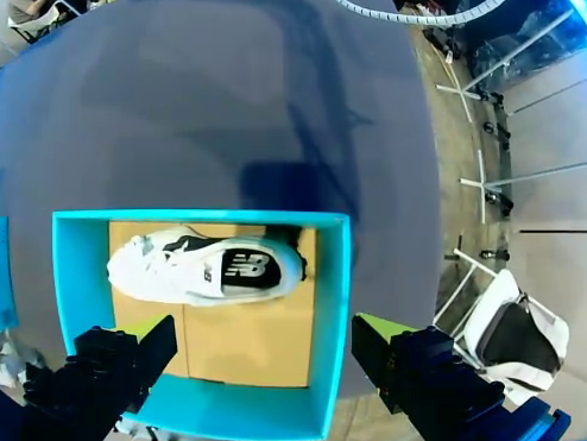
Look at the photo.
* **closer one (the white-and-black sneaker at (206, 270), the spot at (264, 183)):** The white-and-black sneaker at (206, 270)
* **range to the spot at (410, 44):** 42.5 cm
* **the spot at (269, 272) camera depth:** 32.8 cm
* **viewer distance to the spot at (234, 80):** 38.5 cm
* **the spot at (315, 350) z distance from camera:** 35.3 cm
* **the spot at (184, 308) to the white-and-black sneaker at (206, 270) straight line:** 15.1 cm
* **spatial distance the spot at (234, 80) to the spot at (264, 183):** 19.8 cm
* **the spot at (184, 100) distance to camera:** 37.6 cm
